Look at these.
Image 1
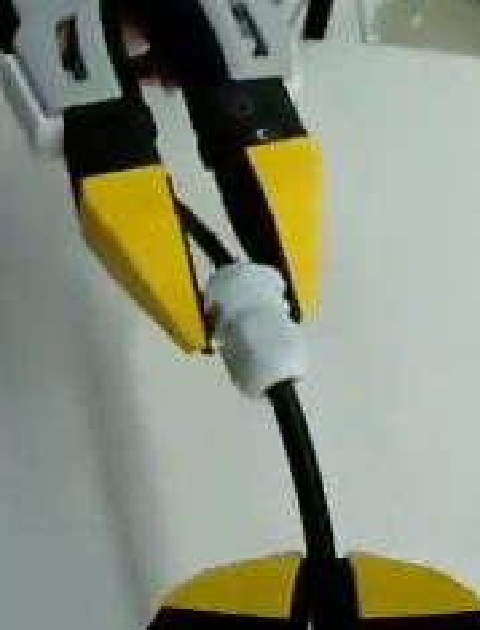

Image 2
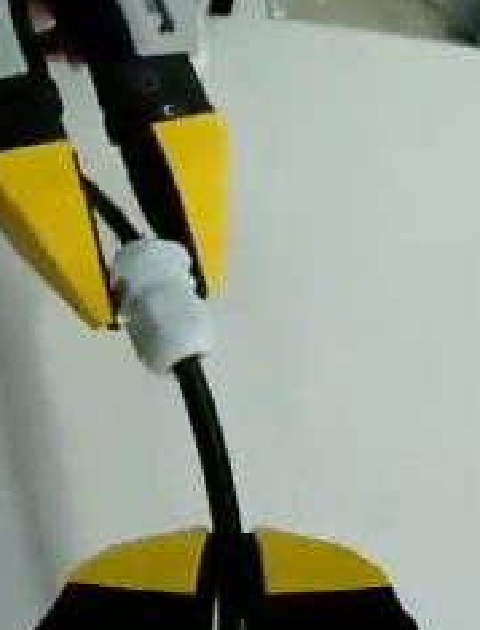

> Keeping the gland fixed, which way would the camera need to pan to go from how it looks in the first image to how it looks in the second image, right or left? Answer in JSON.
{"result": "right"}
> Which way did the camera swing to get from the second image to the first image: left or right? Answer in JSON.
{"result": "left"}
